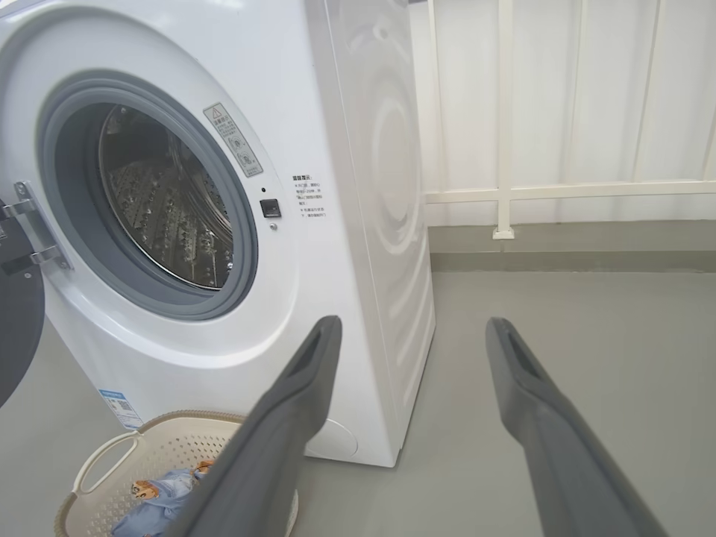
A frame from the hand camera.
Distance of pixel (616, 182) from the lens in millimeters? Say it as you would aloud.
one thousand ninety-six millimetres
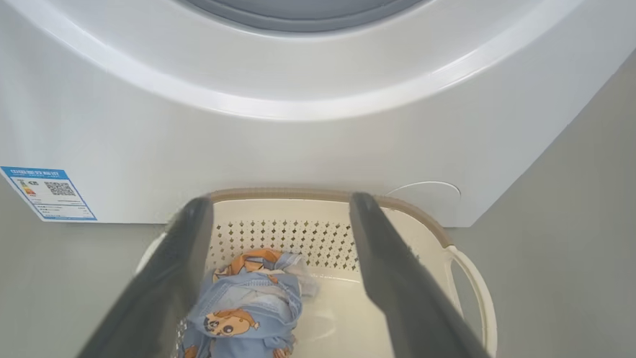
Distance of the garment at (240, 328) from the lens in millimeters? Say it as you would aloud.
three hundred twenty-six millimetres
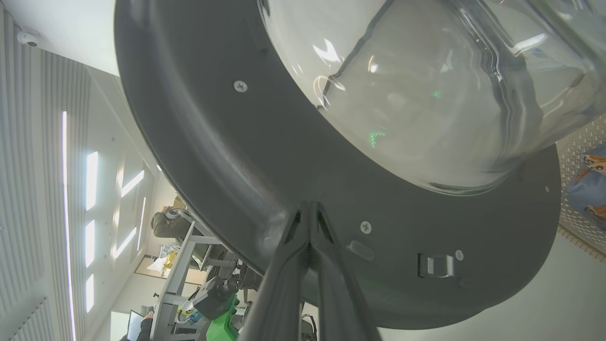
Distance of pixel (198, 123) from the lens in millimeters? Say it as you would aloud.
one hundred thirty millimetres
